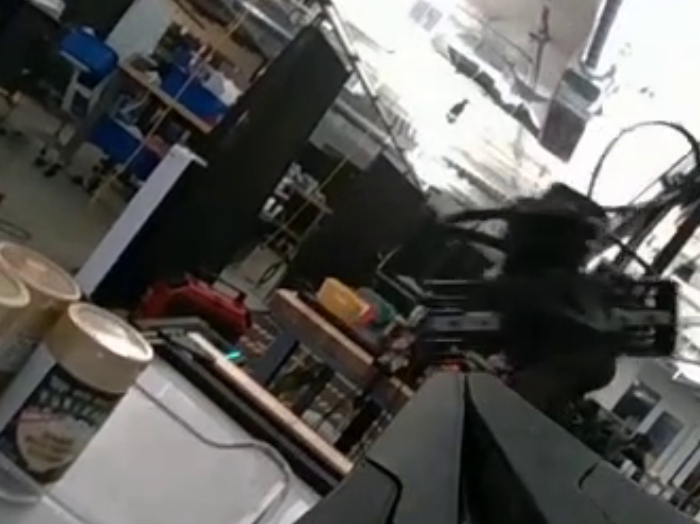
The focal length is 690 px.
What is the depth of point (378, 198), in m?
3.74
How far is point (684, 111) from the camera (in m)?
3.80
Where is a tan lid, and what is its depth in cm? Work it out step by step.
Pixel: (98, 346)
Edges: (62, 319), (135, 377)
Size in pixels = √((135 - 62)² + (377 - 319)²) = 93 px
Real size ≈ 5.4 cm
Depth = focal length × real size / size in pixels = 690 × 5.4 / 93 = 40.1 cm
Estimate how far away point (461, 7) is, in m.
4.57
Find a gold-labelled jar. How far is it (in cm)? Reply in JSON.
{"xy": [51, 289], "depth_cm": 42.2}
